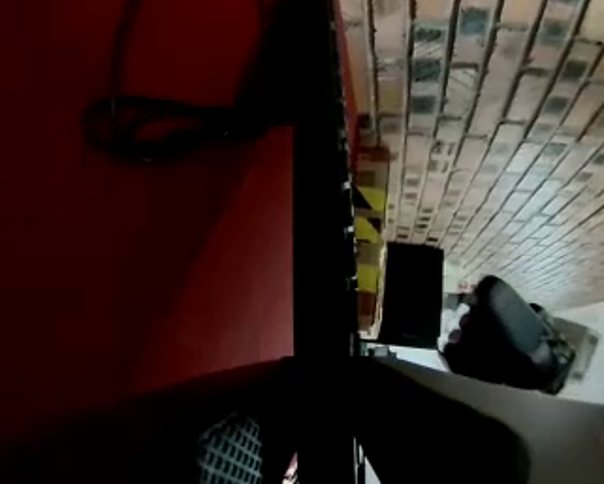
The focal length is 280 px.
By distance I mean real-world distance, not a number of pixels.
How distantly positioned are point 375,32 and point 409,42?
5.3 centimetres

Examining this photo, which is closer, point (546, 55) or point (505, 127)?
point (546, 55)

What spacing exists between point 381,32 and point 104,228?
1.433 feet

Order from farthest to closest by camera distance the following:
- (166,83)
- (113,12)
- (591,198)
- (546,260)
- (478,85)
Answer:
(546,260)
(591,198)
(478,85)
(166,83)
(113,12)

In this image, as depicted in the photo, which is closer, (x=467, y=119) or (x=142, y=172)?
(x=142, y=172)

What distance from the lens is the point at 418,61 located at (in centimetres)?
37.3

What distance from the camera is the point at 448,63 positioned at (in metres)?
0.36

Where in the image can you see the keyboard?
[324, 215]

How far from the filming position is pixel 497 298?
20.1 centimetres

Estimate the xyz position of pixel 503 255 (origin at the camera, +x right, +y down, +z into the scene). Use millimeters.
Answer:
(841, 67, 1029)

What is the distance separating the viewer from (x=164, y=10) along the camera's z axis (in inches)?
3.62

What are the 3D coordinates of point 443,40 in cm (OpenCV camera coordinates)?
(20.2, -29.3, 32.6)

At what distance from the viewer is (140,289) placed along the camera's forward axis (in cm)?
10.4

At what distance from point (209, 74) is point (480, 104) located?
488mm

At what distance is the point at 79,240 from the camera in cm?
7.9

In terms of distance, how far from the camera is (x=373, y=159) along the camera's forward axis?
0.59 metres

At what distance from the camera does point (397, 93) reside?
44.5cm

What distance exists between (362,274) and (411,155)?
306 mm
